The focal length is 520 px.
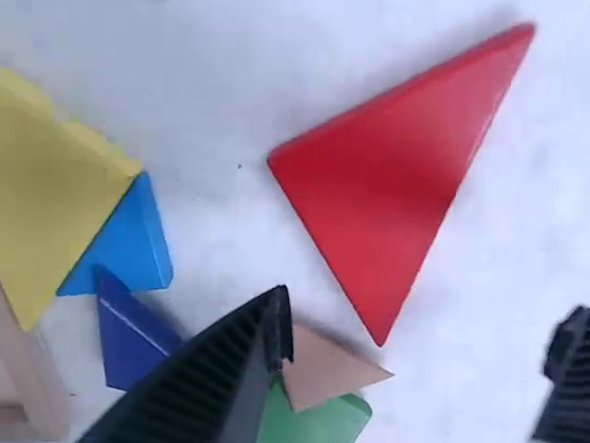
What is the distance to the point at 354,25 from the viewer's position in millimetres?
122

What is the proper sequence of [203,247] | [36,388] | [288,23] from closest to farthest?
[288,23] < [203,247] < [36,388]

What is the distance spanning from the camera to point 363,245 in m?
0.140

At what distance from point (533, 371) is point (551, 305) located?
0.025m

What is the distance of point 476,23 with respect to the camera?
11.9cm

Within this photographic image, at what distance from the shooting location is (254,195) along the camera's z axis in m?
0.145

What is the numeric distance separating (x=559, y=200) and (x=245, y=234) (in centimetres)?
8.7

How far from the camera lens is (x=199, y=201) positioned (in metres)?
0.147

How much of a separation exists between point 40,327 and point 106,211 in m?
0.059

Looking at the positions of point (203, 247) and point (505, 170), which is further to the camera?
point (203, 247)

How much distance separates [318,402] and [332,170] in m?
0.075

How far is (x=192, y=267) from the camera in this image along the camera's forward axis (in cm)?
15.7

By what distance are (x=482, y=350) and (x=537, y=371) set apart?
2.0 cm

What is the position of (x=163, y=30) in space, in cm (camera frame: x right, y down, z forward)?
(-3.1, -4.6, 12.7)

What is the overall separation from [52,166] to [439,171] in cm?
9.8

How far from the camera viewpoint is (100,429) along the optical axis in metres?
0.084

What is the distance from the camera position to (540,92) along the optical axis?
124 millimetres

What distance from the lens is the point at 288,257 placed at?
0.153 m

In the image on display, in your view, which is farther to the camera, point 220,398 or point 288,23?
point 288,23

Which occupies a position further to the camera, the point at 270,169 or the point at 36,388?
the point at 36,388

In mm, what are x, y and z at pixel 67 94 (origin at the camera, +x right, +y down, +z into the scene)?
(-58, -32, 137)

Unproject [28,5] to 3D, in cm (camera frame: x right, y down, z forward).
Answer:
(-6.4, -5.2, 12.8)

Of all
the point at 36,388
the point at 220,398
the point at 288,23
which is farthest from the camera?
the point at 36,388
